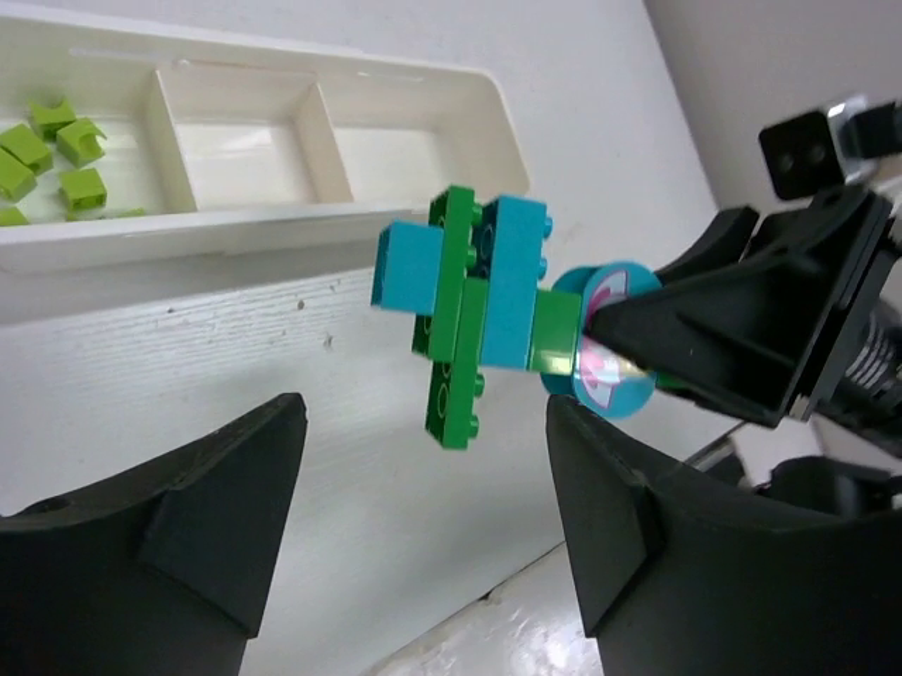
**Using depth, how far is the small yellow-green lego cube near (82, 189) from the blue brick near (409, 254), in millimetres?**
174 millimetres

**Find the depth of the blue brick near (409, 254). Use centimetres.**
19.1 centimetres

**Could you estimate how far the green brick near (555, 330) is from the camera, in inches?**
8.2 inches

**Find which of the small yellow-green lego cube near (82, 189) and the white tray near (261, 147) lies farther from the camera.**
the white tray

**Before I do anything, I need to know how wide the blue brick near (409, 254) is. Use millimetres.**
23 millimetres

